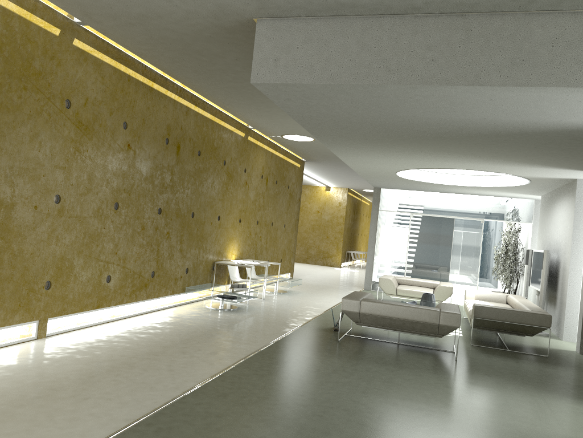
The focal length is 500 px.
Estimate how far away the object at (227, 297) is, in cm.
808.1
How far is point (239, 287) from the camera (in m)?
8.375
